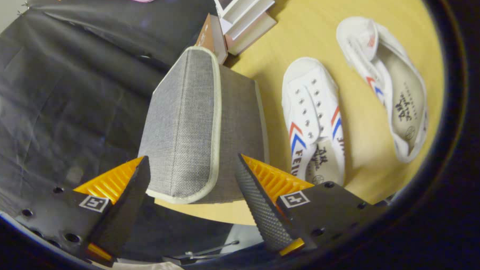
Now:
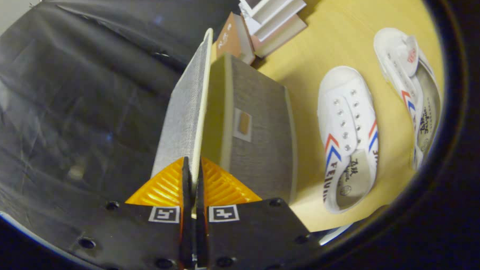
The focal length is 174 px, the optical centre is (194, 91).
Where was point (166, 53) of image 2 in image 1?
[151, 55]
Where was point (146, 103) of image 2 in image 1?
[133, 105]
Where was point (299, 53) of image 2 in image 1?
[268, 49]
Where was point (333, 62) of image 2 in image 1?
[298, 55]
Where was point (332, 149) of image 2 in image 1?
[296, 137]
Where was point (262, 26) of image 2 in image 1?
[233, 26]
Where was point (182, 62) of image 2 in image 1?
[166, 63]
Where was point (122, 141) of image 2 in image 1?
[112, 142]
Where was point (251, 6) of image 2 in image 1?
[223, 6]
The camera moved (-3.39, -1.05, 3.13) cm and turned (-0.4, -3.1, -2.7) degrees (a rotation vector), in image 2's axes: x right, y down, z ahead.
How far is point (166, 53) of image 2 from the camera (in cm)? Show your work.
Same point in image 1: (151, 55)
Lens distortion: too large to triangulate
Estimated depth ~ 112.2 cm
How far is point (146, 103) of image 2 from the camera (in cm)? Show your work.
Same point in image 1: (133, 105)
Lens distortion: small
Without the rotation = (133, 105) rotated by (0.4, 3.1, 2.7) degrees = (143, 101)
Parallax in x = 143 - 146 = -3 px, too small to triangulate
Estimated depth ~ 90.5 cm
